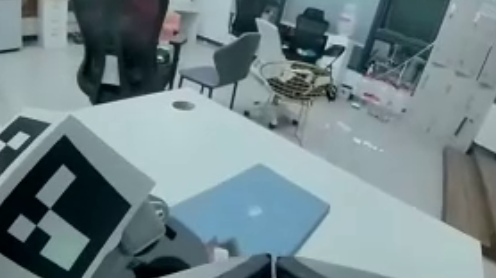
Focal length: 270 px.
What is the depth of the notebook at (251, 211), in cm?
38.9
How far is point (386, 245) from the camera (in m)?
0.385
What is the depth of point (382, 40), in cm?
375.9
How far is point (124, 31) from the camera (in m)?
1.175
